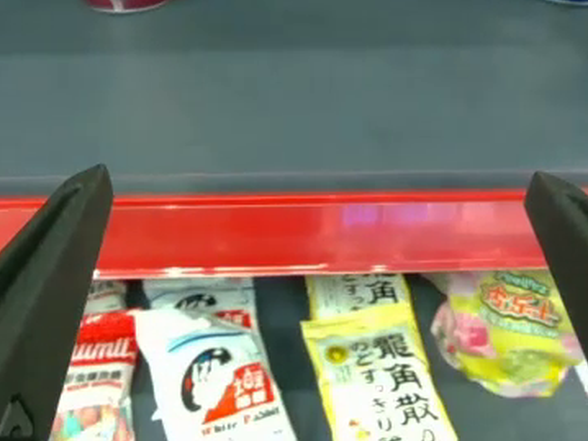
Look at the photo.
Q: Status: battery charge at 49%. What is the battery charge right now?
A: 49%
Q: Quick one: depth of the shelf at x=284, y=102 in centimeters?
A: 25.5 centimetres
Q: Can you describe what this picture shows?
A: A gripper's two dark fingers are in front of a grey shelf with a red front edge, with colourful bags of sweets lying on a level below it.
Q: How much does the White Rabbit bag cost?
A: I can't tell its price from the photo.
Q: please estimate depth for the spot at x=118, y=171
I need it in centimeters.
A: 21.7 centimetres
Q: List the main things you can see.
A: Gripper fingers, red-edged shelf, bags of sweets
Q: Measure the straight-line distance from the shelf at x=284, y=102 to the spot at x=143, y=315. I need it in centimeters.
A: 31.6 centimetres
